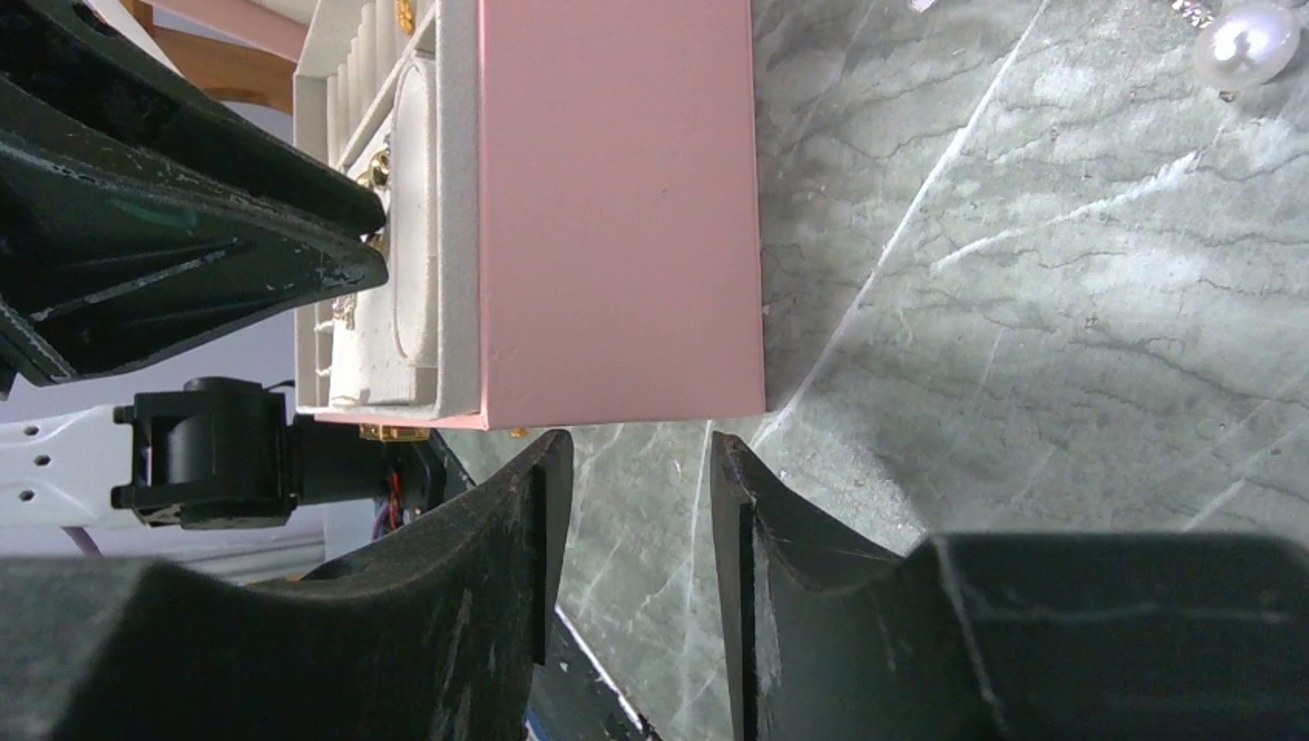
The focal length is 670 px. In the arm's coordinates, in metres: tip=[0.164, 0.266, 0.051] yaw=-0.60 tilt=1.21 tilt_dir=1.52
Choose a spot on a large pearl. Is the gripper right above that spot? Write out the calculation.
Large pearl: pixel (1248, 42)
Spot straight below the gripper: (785, 444)
Error right in the image: about 0.099 m
Error up in the image: about 0.061 m
Image right, in the arm's axes = (cos(yaw), sin(yaw)) = (cos(-0.60), sin(-0.60)) = (0.825, -0.565)
Image up, in the arm's axes = (-sin(yaw), cos(yaw)) = (0.565, 0.825)
Move = error right * image right + error up * image up = 0.099 * (0.825, -0.565) + 0.061 * (0.565, 0.825) = (0.116, -0.006) m
Goal = tip + move = (0.164, 0.266) + (0.116, -0.006) = (0.280, 0.260) m
Length of the move = sqrt(0.116^2 + (-0.006)^2) = 0.116 m
Lined up (within 0.02 m)? 0.116 >= 0.02, so no
